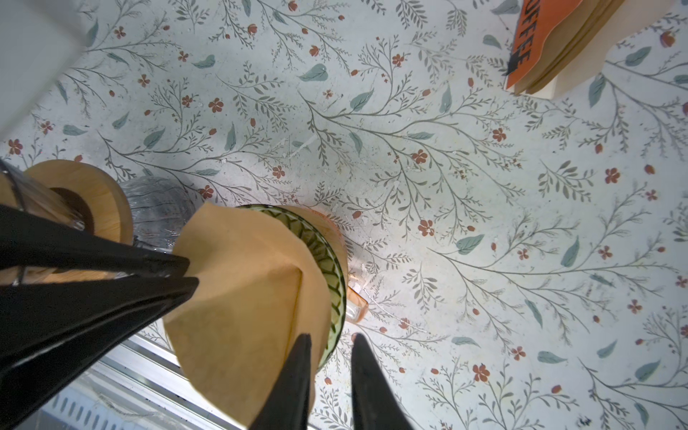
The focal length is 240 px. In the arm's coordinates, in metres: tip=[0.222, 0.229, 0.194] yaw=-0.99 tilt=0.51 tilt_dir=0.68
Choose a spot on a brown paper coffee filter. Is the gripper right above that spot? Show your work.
Brown paper coffee filter: at (233, 306)
Spot straight below the gripper: (332, 316)
Error right in the picture ≈ -0.057 m
Error up in the picture ≈ 0.001 m
Picture right, in the arm's axes = (cos(yaw), sin(yaw)) = (cos(-0.99), sin(-0.99)) = (0.549, -0.836)
Picture up, in the arm's axes = (-sin(yaw), cos(yaw)) = (0.836, 0.549)
Move = error right · picture right + error up · picture up = -0.057 · (0.549, -0.836) + 0.001 · (0.836, 0.549) = (-0.030, 0.048) m
New position = tip + move = (0.222, 0.229) + (-0.030, 0.048) = (0.192, 0.277) m
Length of the move = √((-0.030)² + 0.048²) = 0.057 m
Lined up (within 0.02 m)? 0.057 ≥ 0.02, so no
